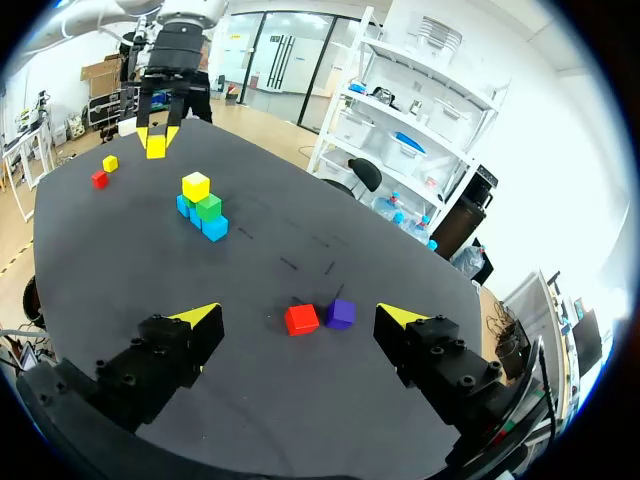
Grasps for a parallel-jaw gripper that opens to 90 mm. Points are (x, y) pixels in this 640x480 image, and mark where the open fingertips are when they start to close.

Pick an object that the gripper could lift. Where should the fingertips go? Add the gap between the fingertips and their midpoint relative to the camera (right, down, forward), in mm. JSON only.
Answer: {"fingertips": [[291, 304], [303, 343]], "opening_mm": 56, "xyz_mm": [-11, 116, 252]}

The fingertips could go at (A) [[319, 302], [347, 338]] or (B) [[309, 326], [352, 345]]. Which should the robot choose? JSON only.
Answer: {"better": "A", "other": "slips"}

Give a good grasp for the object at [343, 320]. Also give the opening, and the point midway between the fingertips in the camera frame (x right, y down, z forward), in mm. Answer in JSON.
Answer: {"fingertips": [[316, 308], [357, 325]], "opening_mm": 64, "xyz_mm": [44, 118, 275]}

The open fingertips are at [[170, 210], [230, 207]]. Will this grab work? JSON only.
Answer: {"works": false, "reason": "slips"}

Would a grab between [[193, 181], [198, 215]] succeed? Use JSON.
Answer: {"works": true}

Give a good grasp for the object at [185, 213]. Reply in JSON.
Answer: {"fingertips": [[173, 197], [228, 195]]}

